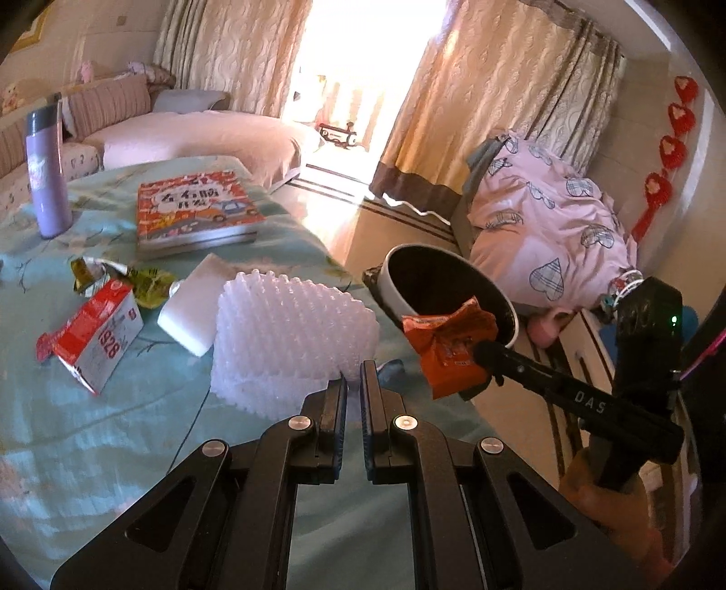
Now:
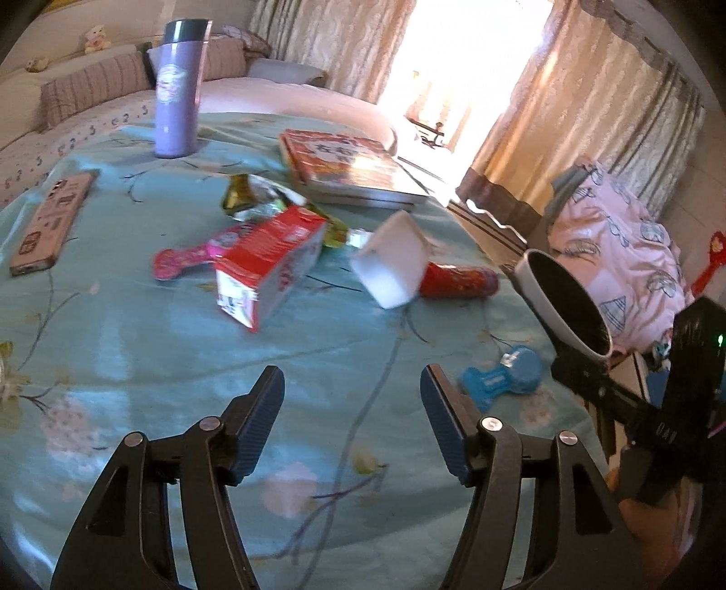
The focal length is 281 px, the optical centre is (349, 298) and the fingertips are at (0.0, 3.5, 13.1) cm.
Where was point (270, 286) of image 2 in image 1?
[93, 359]
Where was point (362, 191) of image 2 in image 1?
[191, 237]
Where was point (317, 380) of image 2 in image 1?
[139, 431]
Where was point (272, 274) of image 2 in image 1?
[90, 350]
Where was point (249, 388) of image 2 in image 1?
[96, 441]
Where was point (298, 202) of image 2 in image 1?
[122, 271]
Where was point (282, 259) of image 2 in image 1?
[94, 336]
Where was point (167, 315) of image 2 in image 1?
[46, 389]
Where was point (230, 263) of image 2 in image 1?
[60, 348]
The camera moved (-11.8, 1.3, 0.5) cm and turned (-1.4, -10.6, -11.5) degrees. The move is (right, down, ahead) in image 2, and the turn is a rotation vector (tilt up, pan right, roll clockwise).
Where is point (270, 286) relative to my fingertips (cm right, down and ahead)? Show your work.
Match in image 1: (93, 359)
Lens distortion: too large to triangulate
Depth: about 16.4 cm
Right of the camera = (x - centre x) * depth / focal length = (270 - 349) * 16.4 / 281 = -4.6 cm
Down from the camera = (y - centre y) * depth / focal length = (286 - 298) * 16.4 / 281 = -0.7 cm
Offset = (right, down, depth) - fingertips = (-4.6, -0.7, 16.4) - (0.0, 3.5, 13.1) = (-4.6, -4.2, 3.3) cm
Between the fingers? no
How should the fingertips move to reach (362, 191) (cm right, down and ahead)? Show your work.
Match in image 1: (191, 237)
Lens distortion: too large to triangulate
Depth: about 28.7 cm
Right of the camera: about 1.4 cm
Down from the camera: about -11.5 cm
Offset = (right, down, depth) - fingertips = (1.4, -11.5, 28.7) - (0.0, 3.5, 13.1) = (1.4, -15.0, 15.6) cm
Between the fingers? no
